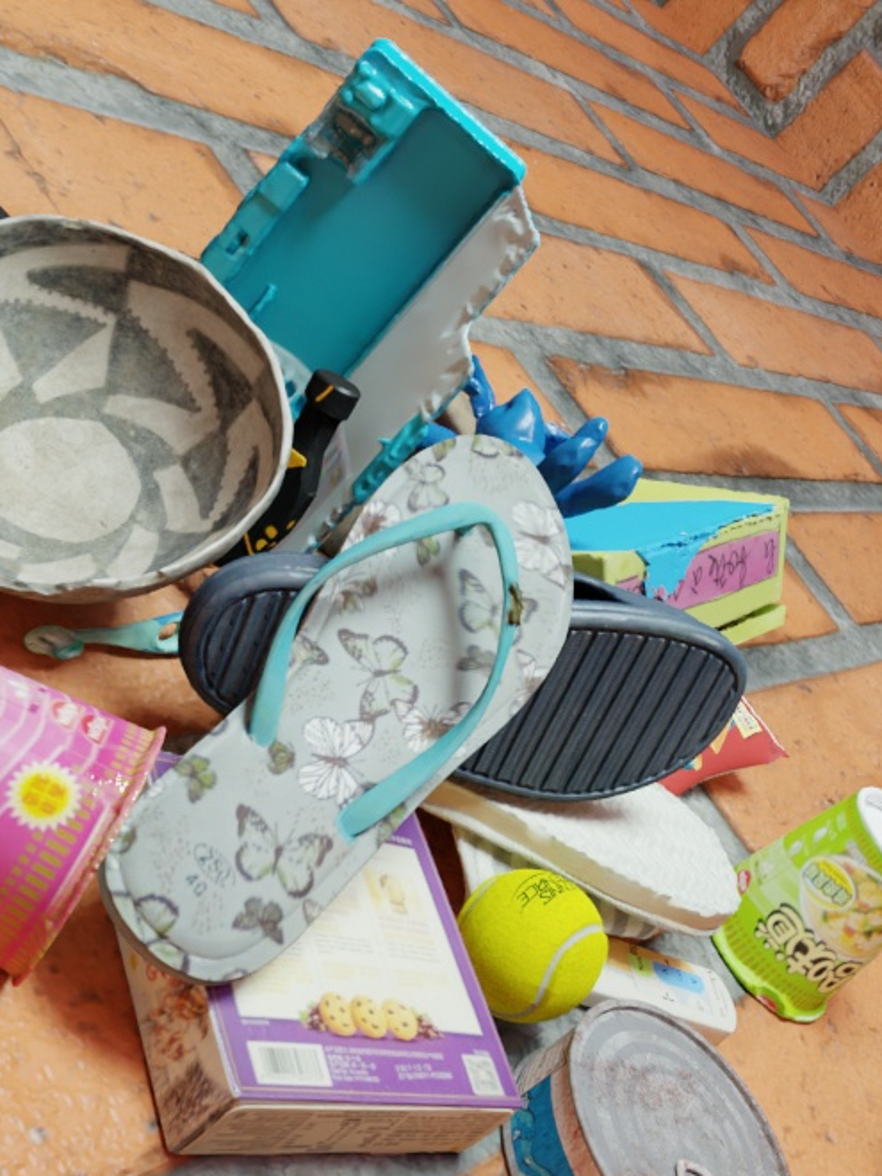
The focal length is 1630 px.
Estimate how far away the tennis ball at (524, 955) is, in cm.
70.5
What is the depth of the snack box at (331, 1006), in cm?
62.4
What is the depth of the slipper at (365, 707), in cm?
60.2
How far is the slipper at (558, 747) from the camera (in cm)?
72.3
